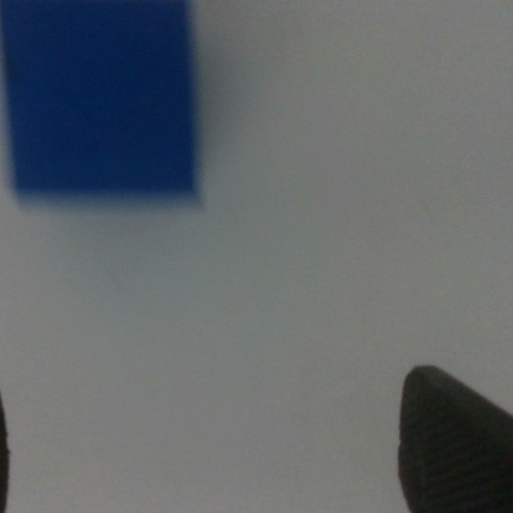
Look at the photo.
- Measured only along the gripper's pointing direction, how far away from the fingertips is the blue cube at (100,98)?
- 71 millimetres
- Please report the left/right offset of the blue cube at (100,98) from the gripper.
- left: 26 millimetres
